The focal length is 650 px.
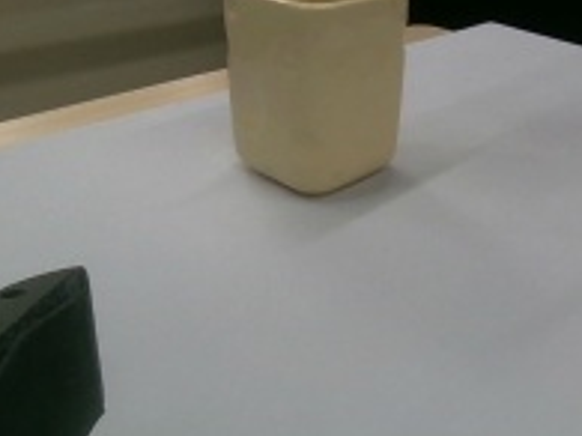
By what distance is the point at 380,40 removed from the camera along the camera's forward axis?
0.35 metres

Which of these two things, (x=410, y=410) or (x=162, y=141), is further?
(x=162, y=141)

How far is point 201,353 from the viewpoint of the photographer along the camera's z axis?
269 mm

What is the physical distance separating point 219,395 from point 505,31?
0.58 m

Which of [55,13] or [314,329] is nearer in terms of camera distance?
[314,329]

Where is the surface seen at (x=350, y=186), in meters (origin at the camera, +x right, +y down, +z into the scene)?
(0.037, -0.019, 0.395)

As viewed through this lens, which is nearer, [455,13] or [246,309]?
[246,309]

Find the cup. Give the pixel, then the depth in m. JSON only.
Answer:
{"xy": [317, 76], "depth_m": 0.338}

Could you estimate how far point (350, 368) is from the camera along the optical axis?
259mm

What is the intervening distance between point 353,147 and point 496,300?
0.12 m

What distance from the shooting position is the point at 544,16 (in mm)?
1121

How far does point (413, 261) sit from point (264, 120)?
0.12 metres

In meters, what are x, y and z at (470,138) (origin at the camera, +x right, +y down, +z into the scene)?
(0.128, -0.056, 0.455)

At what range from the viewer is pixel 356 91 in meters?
0.35

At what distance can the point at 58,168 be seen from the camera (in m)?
0.42

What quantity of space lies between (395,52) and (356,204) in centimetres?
8.8

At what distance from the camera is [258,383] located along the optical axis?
0.25 metres

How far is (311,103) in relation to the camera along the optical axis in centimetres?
34.6
